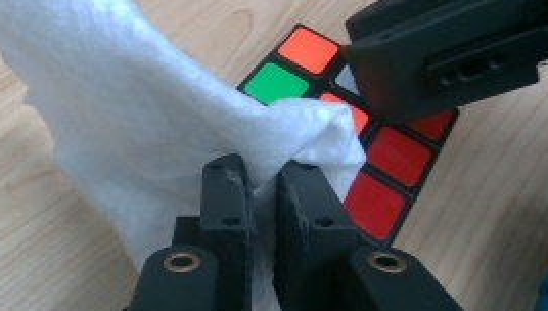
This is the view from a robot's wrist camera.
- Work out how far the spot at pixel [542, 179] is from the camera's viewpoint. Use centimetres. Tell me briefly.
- 20.4 cm or so.
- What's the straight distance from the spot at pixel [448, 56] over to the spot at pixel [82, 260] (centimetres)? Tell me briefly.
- About 12.6 cm.
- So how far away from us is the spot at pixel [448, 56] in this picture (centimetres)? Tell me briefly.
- Around 11.0 cm.
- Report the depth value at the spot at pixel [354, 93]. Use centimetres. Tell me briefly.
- I'd estimate 13.1 cm.
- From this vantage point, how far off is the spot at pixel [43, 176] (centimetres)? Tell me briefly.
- About 15.8 cm.
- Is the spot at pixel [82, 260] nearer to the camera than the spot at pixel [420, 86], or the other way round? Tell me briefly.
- It looks like the spot at pixel [420, 86] is nearer.
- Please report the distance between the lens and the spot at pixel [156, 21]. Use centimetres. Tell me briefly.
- About 21.1 cm.
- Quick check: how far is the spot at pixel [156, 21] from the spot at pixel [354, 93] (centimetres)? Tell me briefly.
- Approximately 12.2 cm.
